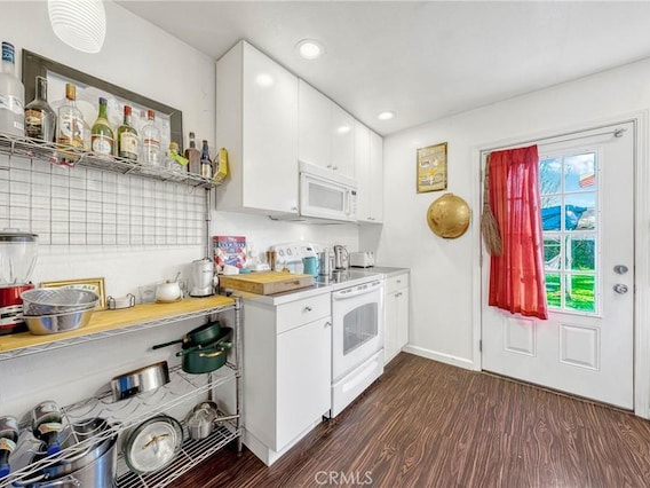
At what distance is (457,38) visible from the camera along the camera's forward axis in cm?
158

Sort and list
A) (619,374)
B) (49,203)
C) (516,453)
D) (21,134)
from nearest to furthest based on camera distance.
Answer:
1. (21,134)
2. (49,203)
3. (516,453)
4. (619,374)

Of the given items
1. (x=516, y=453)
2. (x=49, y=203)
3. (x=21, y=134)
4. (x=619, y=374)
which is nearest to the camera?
(x=21, y=134)

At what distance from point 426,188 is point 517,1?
1.50m

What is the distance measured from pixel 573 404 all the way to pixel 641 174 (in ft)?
5.47

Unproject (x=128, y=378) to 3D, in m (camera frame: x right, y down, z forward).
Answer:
(-0.95, 0.65, 1.28)

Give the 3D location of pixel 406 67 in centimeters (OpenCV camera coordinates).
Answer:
(58, -124, 185)

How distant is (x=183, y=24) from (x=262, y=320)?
1.73 m

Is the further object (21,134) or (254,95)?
(254,95)

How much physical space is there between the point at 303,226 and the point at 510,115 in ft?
6.67

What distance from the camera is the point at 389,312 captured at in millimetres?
2434

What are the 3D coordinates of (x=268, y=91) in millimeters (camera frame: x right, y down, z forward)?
(-369, -997, 1721)

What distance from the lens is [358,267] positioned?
285 centimetres

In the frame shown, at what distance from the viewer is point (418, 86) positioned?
2.07 metres

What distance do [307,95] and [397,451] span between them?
2.44m

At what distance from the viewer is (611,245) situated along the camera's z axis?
1865mm

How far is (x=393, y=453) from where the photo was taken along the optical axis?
149 centimetres

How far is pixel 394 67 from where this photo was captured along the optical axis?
185 cm

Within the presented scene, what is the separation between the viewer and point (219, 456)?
57.8 inches

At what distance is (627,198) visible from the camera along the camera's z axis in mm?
1812

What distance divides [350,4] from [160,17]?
1.05 metres

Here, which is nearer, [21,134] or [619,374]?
[21,134]

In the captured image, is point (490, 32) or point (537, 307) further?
point (537, 307)
